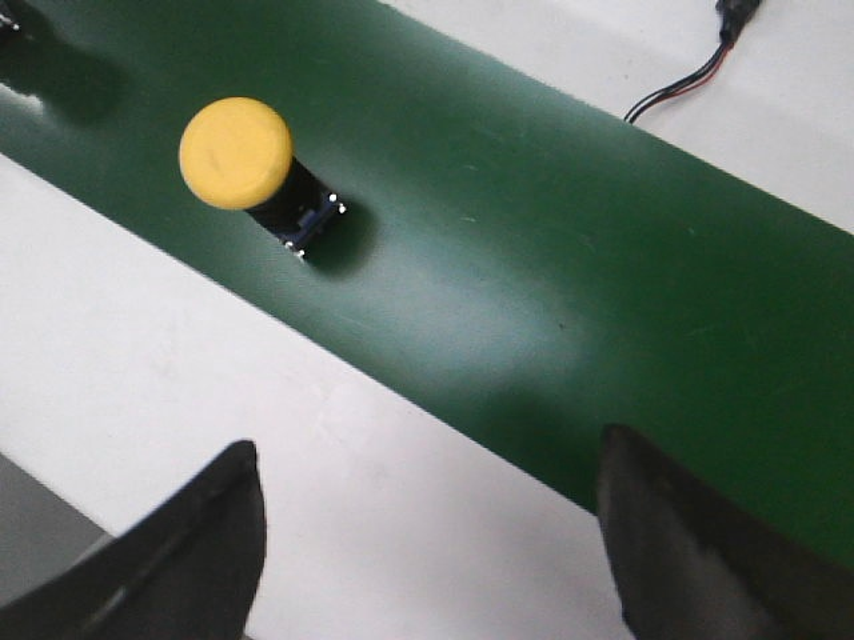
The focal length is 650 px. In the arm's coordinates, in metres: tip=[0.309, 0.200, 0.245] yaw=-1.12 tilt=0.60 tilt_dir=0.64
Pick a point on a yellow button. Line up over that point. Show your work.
Yellow button: at (235, 154)
Going straight down, the gripper lands at: (488, 465)
Gap right in the picture ~ -0.060 m
Gap up in the picture ~ 0.091 m
Picture right, in the arm's axes = (cos(yaw), sin(yaw)) = (cos(-1.12), sin(-1.12)) = (0.436, -0.900)
Picture up, in the arm's axes = (-sin(yaw), cos(yaw)) = (0.900, 0.436)
Move = gap right * picture right + gap up * picture up = -0.060 * (0.436, -0.900) + 0.091 * (0.900, 0.436) = (0.056, 0.094) m
Goal = tip + move = (0.309, 0.200) + (0.056, 0.094) = (0.365, 0.294) m
Length of the move = sqrt(0.056**2 + 0.094**2) = 0.109 m
Lined up before moving (within 0.02 m)? 0.109 >= 0.02, so no
